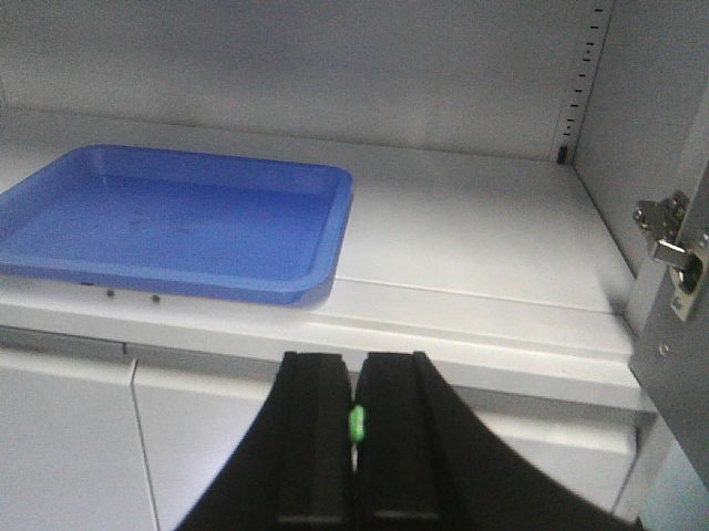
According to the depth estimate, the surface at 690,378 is 344 millimetres from the camera.
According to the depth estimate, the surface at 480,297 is 487 millimetres from the camera.
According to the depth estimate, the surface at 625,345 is 437 millimetres from the camera.
